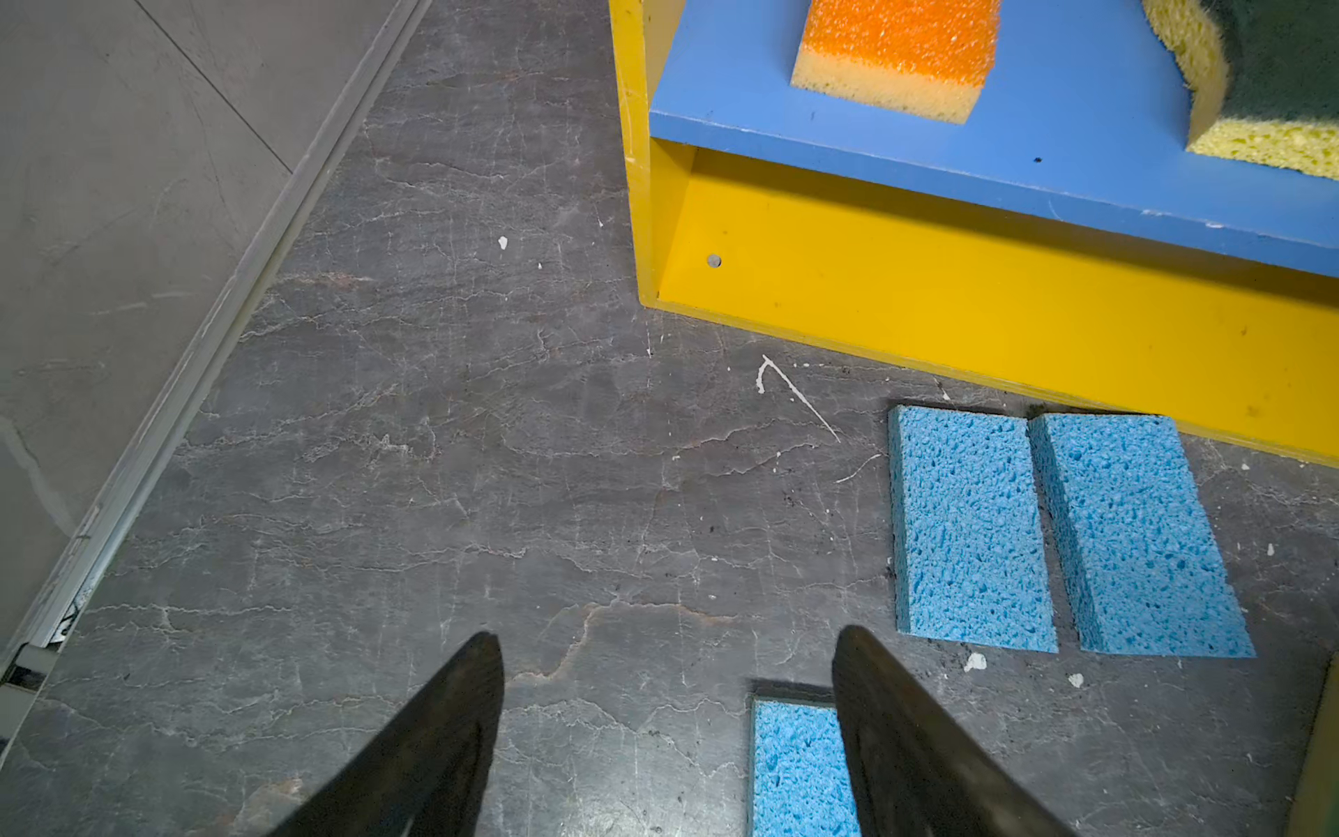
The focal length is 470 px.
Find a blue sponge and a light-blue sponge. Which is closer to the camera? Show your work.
Blue sponge: at (1141, 562), depth ≈ 25.1 cm
Light-blue sponge: at (802, 780), depth ≈ 22.1 cm
Comparison: 22.1 < 25.1
Closer to the camera: light-blue sponge
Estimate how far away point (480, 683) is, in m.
0.09
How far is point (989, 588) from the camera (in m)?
0.25
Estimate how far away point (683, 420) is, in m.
0.29
